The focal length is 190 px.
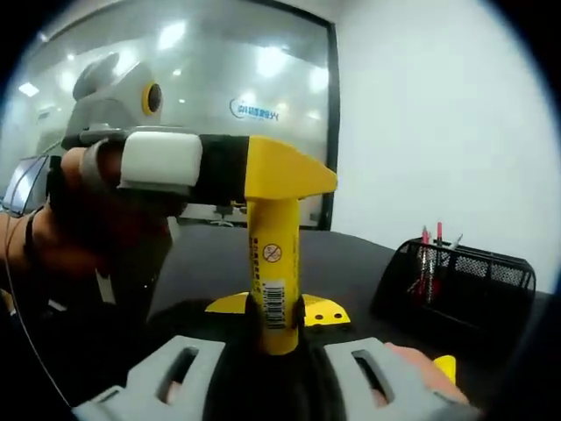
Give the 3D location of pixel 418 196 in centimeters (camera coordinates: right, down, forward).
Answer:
(47.9, -4.7, 50.3)

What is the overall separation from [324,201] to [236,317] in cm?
92.6

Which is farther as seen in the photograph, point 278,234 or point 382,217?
point 382,217

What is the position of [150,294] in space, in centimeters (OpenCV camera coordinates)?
(-16.4, 10.8, 17.6)

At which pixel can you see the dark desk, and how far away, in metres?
[343, 259], 0.445 metres

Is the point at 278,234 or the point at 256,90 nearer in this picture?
the point at 278,234

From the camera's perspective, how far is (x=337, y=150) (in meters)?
0.924

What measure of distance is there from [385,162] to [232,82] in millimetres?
782

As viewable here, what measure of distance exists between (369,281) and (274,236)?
0.995ft

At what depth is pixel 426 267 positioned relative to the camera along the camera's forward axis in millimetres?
210

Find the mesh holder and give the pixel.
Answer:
(455, 280)

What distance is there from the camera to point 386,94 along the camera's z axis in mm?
598

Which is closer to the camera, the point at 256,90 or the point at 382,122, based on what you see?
the point at 382,122

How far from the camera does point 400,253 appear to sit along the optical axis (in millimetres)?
213

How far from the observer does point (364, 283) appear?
295mm

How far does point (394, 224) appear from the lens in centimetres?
59.5

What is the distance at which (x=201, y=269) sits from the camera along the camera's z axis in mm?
289

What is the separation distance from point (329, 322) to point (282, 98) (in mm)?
974

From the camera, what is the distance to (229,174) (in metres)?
0.070
